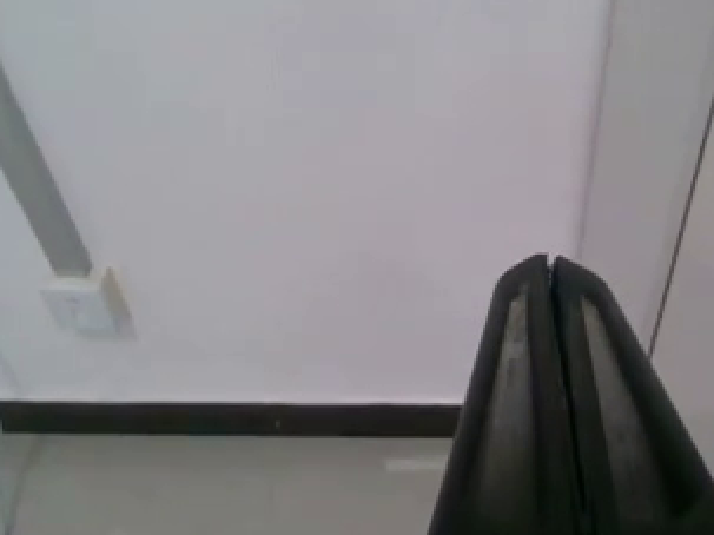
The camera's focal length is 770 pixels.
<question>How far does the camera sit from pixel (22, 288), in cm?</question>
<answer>77.1 cm</answer>
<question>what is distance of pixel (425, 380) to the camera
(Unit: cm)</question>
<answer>80.7 cm</answer>
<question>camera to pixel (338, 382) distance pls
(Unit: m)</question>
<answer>0.821 m</answer>
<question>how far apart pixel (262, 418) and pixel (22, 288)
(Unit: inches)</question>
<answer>10.5 in</answer>
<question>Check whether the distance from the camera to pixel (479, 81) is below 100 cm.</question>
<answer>Yep</answer>
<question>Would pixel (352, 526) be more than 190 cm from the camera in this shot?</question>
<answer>Nope</answer>
